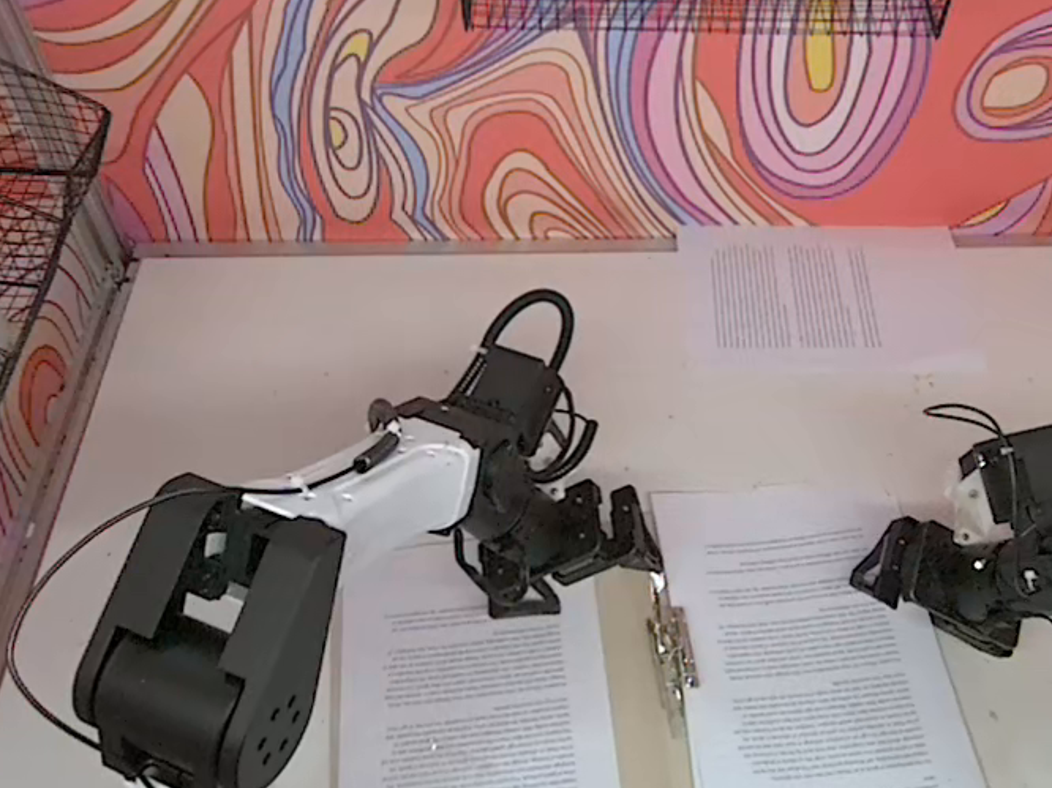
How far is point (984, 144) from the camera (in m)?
1.188
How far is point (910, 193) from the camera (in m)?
1.239
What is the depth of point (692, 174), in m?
1.217
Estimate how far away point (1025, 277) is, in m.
1.247
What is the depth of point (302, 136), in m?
1.170
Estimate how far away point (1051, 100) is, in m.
1.154
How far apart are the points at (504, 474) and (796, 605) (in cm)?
33.9
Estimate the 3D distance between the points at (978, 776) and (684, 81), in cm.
67.6
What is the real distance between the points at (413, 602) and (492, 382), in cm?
25.5
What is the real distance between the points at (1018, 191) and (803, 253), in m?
0.241
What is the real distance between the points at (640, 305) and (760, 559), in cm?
35.2
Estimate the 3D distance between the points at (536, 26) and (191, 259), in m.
0.472
